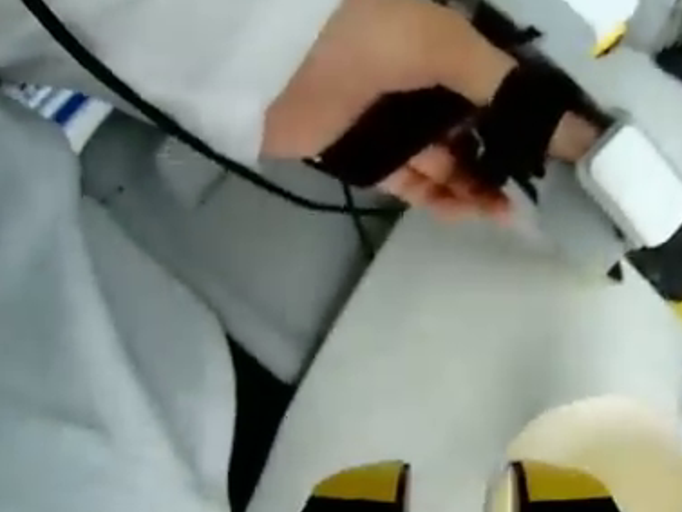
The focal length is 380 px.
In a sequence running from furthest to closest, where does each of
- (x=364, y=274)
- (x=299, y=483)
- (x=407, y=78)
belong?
(x=364, y=274), (x=299, y=483), (x=407, y=78)

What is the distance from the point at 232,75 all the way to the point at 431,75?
0.056m

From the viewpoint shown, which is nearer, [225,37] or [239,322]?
[225,37]

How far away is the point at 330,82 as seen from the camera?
0.109 meters

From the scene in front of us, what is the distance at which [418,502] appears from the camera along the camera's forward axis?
15.9 centimetres

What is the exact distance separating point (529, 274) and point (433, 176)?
0.332ft

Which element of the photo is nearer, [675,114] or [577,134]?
[577,134]

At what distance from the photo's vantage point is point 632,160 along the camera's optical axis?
73mm

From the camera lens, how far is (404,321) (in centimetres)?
21.7

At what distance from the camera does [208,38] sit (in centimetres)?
8.8

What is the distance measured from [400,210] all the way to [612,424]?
201 mm

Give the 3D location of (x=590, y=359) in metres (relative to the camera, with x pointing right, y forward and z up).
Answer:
(0.134, 0.171, -0.056)

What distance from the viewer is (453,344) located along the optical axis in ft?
0.660

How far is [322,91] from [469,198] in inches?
3.05

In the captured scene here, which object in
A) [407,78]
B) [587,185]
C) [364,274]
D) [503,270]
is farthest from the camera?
[364,274]

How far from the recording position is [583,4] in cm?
8.8

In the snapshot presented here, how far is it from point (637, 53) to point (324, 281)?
490 millimetres

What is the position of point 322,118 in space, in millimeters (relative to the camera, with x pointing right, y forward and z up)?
(-8, 126, 47)

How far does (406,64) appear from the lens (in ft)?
0.323

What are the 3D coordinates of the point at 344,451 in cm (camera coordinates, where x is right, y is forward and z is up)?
(-0.3, 18.4, -10.1)

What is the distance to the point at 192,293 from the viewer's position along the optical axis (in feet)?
0.529

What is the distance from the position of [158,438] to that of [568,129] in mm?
148
